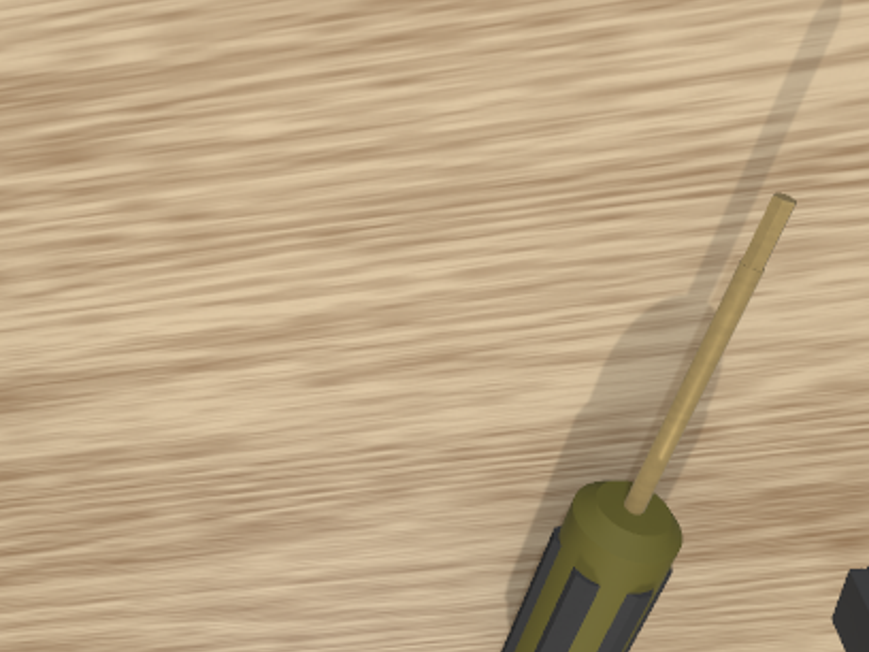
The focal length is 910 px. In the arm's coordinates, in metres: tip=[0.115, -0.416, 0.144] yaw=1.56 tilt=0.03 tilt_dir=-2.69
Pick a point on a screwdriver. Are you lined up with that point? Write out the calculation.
Screwdriver: at (612, 552)
Where the gripper would land: (388, 350)
Offset right in the image ≈ 0.035 m
Offset up in the image ≈ -0.027 m
Image right, in the arm's axes = (cos(yaw), sin(yaw)) = (cos(1.56), sin(1.56)) = (0.011, 1.000)
Image up, in the arm's axes = (-sin(yaw), cos(yaw)) = (-1.000, 0.011)
Move = offset right × image right + offset up × image up = 0.035 × (0.011, 1.000) + (-0.027) × (-1.000, 0.011) = (0.027, 0.035) m
Goal = tip + move = (0.115, -0.416) + (0.027, 0.035) = (0.142, -0.381) m
Length of the move = √(0.027² + 0.035²) = 0.044 m
Lined up (within 0.02 m)? 0.044 ≥ 0.02, so no
